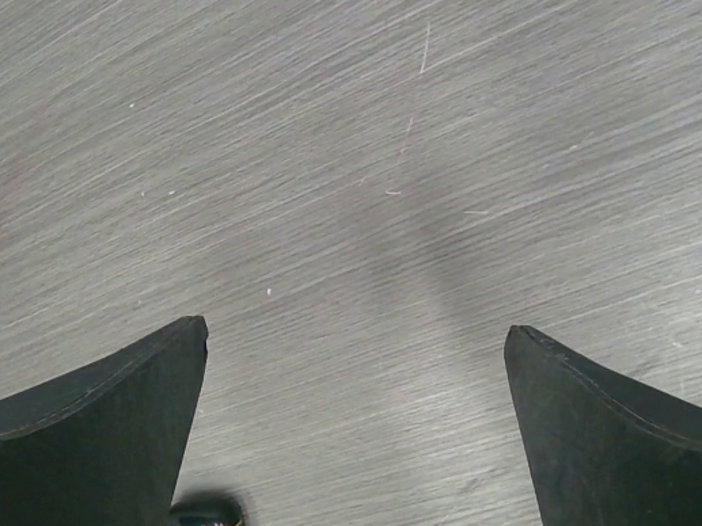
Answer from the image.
distance camera to point (x=474, y=369) (cm) = 29
estimated 3D distance, point (x=270, y=185) to point (x=474, y=369) (cm) = 16
point (x=144, y=2) camera distance (cm) = 34
point (x=607, y=336) z-depth (cm) = 27
